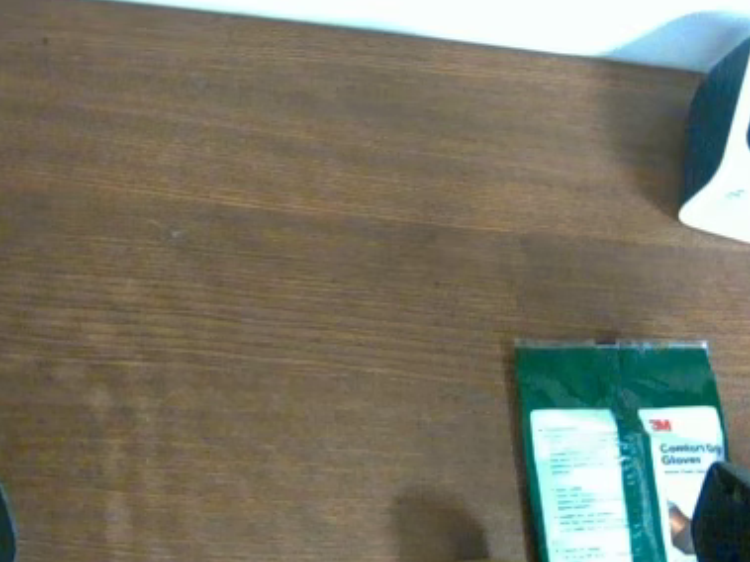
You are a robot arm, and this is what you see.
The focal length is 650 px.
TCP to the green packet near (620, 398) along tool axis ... 26.2 cm
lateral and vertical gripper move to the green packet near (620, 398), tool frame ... 17.8 cm right; 16.8 cm down
